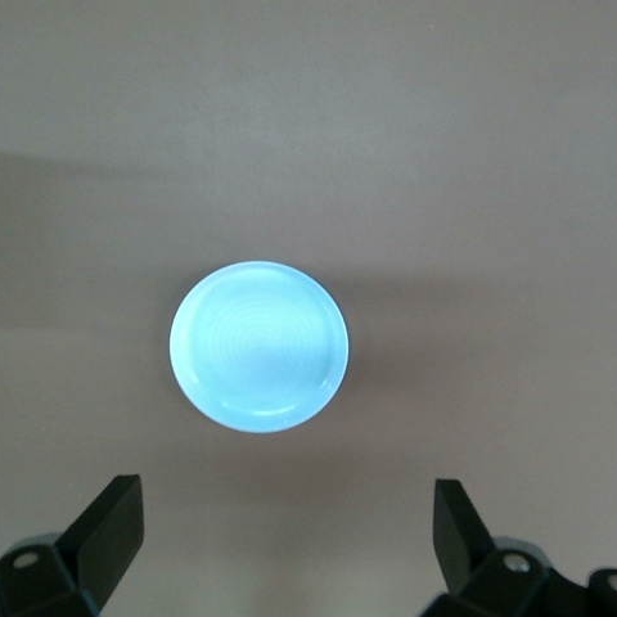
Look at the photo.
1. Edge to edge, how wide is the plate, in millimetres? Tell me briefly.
To fit around the plate, the fingers should spread 187 mm.
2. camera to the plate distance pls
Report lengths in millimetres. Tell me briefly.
Relative to the camera, the plate sits at a depth of 536 mm.
